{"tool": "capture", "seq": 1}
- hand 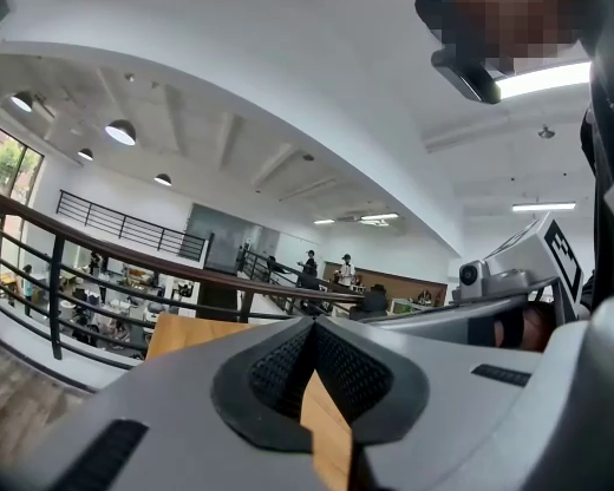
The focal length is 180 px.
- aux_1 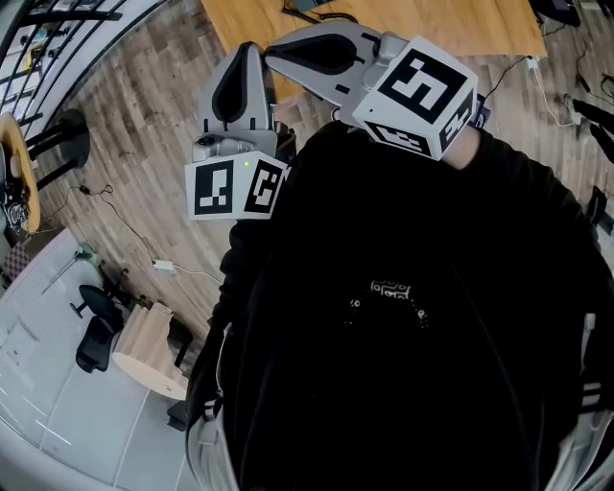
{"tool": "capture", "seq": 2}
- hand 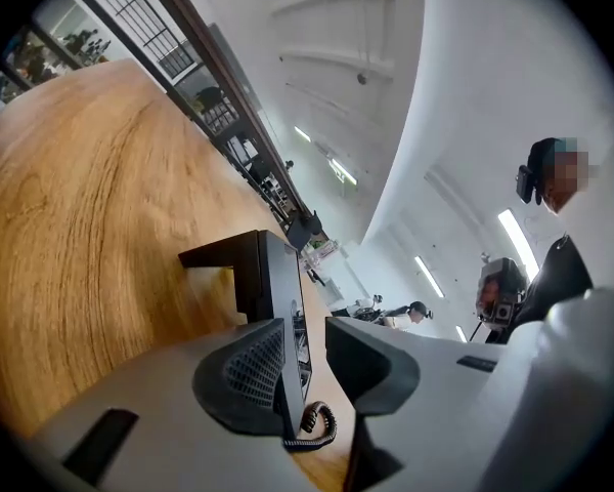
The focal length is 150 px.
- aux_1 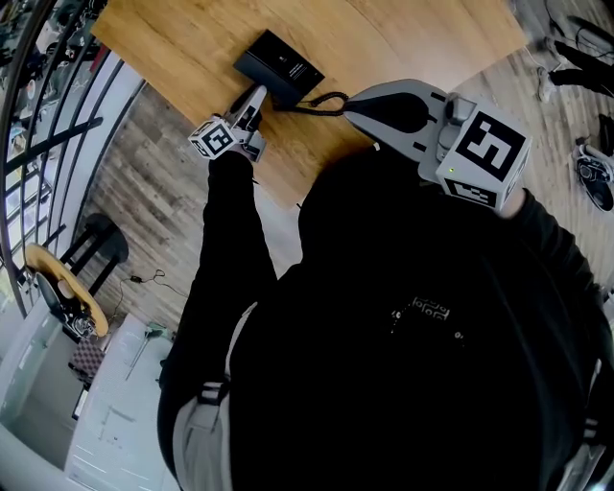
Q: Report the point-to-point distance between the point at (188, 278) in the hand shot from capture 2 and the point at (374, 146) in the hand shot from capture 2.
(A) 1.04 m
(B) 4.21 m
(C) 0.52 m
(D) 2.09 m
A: (B)
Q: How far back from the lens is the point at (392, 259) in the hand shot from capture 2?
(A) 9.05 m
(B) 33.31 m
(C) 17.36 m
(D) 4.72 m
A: (D)
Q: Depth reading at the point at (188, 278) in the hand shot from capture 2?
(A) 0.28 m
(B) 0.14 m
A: (B)
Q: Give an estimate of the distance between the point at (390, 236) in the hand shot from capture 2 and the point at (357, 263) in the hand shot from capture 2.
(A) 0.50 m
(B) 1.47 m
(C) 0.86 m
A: (B)
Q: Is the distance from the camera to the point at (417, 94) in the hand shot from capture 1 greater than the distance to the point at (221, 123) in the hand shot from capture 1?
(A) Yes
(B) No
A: (B)
